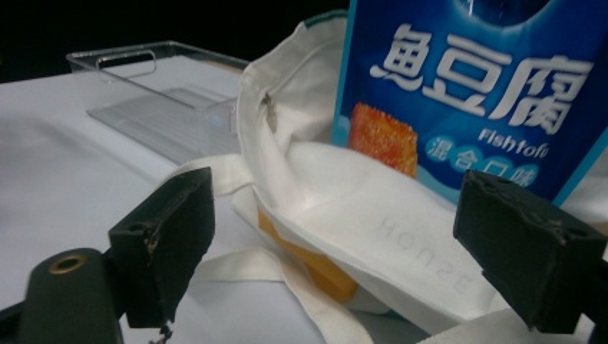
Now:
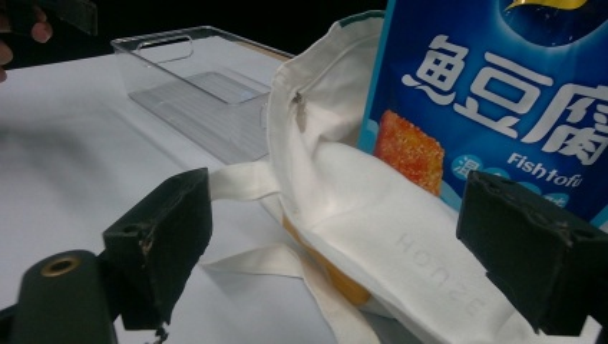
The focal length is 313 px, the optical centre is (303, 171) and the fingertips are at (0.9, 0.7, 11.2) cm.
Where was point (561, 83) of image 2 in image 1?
[520, 59]
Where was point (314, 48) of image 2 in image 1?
[281, 48]
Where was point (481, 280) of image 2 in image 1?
[466, 257]
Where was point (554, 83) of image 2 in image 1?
[513, 60]
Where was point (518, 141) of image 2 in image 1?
[486, 118]
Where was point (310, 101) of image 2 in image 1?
[280, 102]
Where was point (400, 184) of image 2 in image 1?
[377, 171]
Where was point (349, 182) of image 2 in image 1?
[325, 176]
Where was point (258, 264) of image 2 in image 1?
[234, 270]
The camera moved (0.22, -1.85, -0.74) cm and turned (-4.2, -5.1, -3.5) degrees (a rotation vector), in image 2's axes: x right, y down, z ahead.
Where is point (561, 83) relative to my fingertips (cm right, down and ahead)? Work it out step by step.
In image 1: (520, 59)
Lens distortion: small
With the camera's turn undone = (520, 59) rotated by (4.2, 5.1, 3.5) degrees = (580, 39)
Parallax in y = 39 − 83 = -44 px
Pixels from centre = 39 − 171 = -132 px
Depth = (focal length × move down − pixels from centre × move ahead) / parallax = (313 × (-1.85) − (-132) × (-0.74)) / (-44) = (-579.05 − 97.68) / (-44) = -676.73 / (-44) = 15.4 cm
Right of the camera ≈ 12.9 cm
Down from the camera ≈ -4.4 cm
From the fingertips = (right, down, depth) − fingertips = (12.9, -4.4, 15.4) − (0.9, 0.7, 11.2) = (12.0, -5.1, 4.2) cm
Between the fingers? no
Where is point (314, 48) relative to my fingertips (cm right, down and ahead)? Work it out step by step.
In image 1: (281, 48)
Lens distortion: small
With the camera's turn undone = (281, 48) rotated by (4.2, 5.1, 3.5) degrees = (317, 21)
Parallax in y = 21 − 48 = -27 px
Pixels from centre = 21 − 171 = -150 px
Depth = (focal length × move down − pixels from centre × move ahead) / parallax = (313 × (-1.85) − (-150) × (-0.74)) / (-27) = (-579.05 − 111) / (-27) = -690.05 / (-27) = 25.6 cm
Right of the camera = (x − centre x) × depth / focal length = (314 − 303) × 25.6 / 313 = 0.9 cm
Down from the camera = (y − centre y) × depth / focal length = (48 − 171) × 25.6 / 313 = -10.1 cm
From the fingertips = (right, down, depth) − fingertips = (0.9, -10.1, 25.6) − (0.9, 0.7, 11.2) = (0.0, -10.8, 14.4) cm
Between the fingers? no
